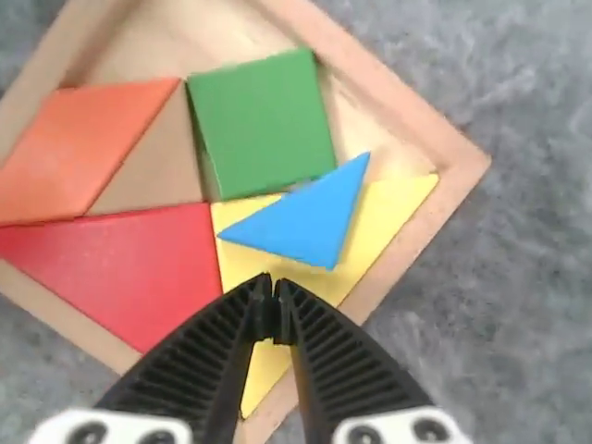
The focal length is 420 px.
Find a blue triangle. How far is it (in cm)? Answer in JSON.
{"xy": [305, 223], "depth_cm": 12.1}
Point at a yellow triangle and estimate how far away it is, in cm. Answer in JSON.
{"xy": [393, 206], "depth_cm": 12.7}
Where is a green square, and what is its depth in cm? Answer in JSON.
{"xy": [261, 123], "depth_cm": 11.9}
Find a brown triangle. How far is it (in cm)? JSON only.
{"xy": [158, 170], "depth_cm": 12.0}
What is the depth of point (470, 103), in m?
0.13
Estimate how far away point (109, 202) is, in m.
0.12
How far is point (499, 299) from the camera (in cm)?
14.2
